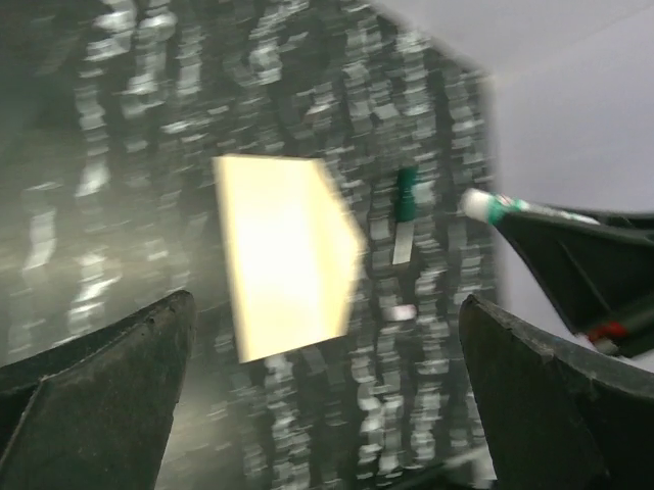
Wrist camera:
Q1. Estimate depth: the surface at (x=439, y=325). [cm]
A1. 68.8 cm

Q2. Say the depth of the surface at (x=552, y=188). [cm]
A2. 81.7 cm

Q3. The surface at (x=427, y=101) is how far from the camera (cm)?
A3. 74.9 cm

Q4. Which is at a greater distance from the camera, the surface at (x=594, y=215) or the surface at (x=146, y=360)?
A4. The surface at (x=594, y=215)

Q5. Estimate the camera's range to the surface at (x=456, y=312). [cm]
A5. 72.4 cm

Q6. I'd like the distance from the camera to the surface at (x=123, y=64). [cm]
A6. 41.5 cm

Q7. Now find how far the surface at (x=427, y=101) is from the surface at (x=594, y=215). [cm]
A7. 54.2 cm

